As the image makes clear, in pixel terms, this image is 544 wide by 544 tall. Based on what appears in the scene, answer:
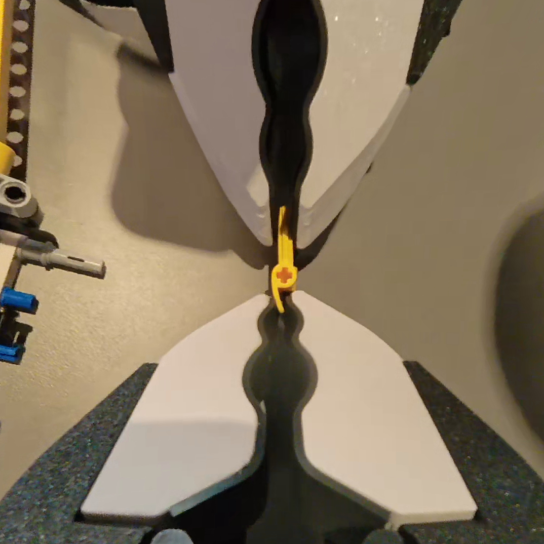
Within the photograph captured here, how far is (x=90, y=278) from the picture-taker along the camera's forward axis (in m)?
0.138

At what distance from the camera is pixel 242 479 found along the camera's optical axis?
0.065 meters

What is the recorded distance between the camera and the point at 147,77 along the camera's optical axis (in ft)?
0.535

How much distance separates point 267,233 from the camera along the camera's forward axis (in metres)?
0.136

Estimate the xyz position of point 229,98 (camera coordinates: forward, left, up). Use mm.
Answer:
(115, 11, 44)

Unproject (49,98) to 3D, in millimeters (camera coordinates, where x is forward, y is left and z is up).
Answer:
(150, 75, 57)

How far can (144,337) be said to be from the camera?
0.452 ft

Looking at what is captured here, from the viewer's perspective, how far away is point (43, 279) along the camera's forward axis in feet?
0.440

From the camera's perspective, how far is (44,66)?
0.501 feet

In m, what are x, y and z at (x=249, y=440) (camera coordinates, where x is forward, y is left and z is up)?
(0.072, 0.004, -0.032)

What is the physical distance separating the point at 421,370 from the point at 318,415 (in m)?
0.028

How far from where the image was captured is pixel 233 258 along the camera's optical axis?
15.4 centimetres

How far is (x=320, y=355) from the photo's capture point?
9.5 cm

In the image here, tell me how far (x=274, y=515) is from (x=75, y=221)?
122 mm
